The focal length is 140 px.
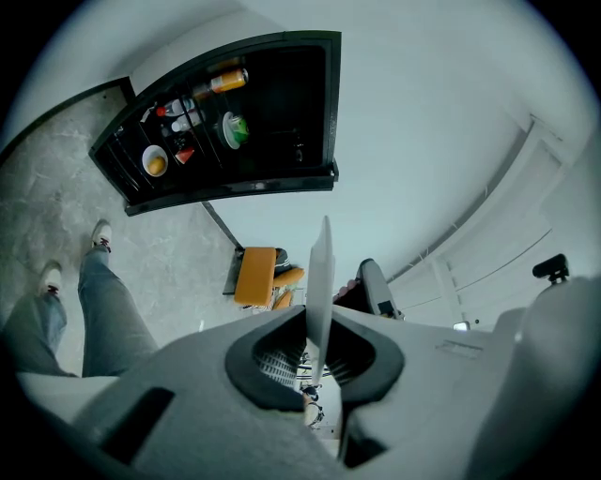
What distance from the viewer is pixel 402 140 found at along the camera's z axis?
64.1 cm

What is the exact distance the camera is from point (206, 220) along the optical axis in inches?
47.31

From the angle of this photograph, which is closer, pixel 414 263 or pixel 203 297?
pixel 203 297

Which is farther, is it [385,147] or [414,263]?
[414,263]

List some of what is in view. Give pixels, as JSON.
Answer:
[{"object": "plate", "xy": [322, 272]}]

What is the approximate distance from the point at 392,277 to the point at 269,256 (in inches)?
105.45

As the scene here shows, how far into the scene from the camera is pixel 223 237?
1445 mm

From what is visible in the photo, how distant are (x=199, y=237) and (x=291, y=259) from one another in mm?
1201

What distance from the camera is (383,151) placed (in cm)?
72.1

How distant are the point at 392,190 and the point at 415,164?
0.26 m

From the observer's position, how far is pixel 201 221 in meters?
1.14

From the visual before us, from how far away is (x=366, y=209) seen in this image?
115.6cm

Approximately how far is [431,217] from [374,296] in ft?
5.39

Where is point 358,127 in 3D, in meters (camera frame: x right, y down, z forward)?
(0.296, -0.605, 0.619)

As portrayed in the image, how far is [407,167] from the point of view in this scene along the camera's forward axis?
788mm

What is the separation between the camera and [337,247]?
1711mm

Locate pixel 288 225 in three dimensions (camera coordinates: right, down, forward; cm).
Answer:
(-13.9, -12.9, 135.4)

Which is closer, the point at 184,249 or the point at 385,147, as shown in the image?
the point at 385,147
